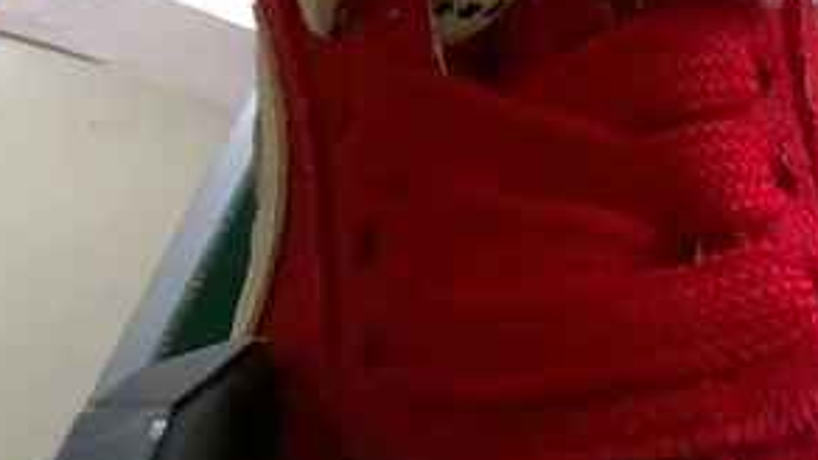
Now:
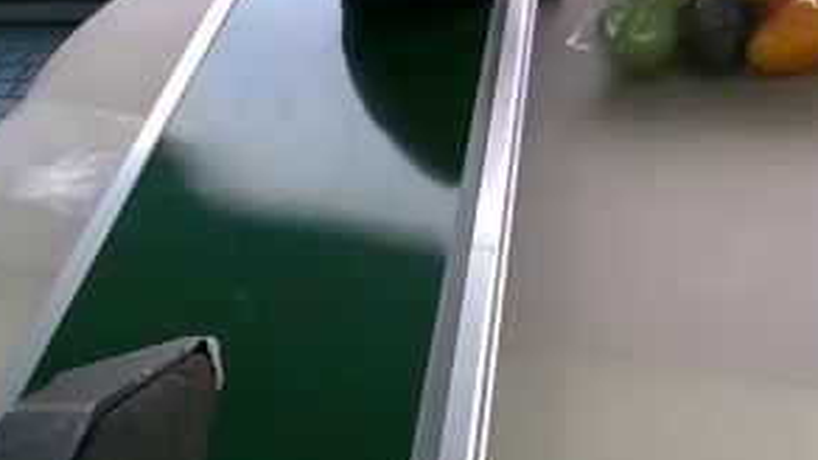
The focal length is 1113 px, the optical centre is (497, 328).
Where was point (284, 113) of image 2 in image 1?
out of view
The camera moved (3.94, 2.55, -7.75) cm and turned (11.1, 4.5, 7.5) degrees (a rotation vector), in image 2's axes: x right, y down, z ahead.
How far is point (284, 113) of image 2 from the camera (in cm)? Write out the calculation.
Same point in image 1: out of view, so can't triangulate
Estimated depth ~ 28.9 cm
